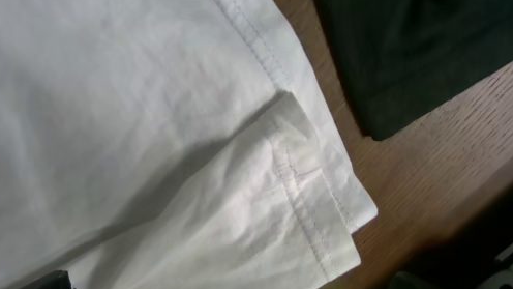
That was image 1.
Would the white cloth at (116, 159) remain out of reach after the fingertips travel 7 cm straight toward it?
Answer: Yes
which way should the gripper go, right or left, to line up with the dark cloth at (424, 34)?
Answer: Right
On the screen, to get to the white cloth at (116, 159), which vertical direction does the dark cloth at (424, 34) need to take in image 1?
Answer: Down
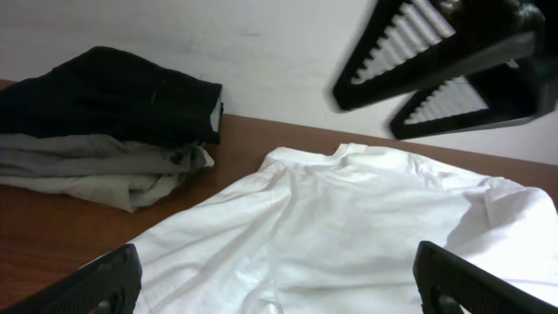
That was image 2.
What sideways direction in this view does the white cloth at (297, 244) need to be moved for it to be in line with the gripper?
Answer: Left
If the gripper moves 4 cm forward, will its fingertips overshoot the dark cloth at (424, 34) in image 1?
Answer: No
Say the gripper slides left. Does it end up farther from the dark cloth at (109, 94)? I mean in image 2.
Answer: No
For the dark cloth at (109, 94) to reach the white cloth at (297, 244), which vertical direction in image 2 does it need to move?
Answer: Down
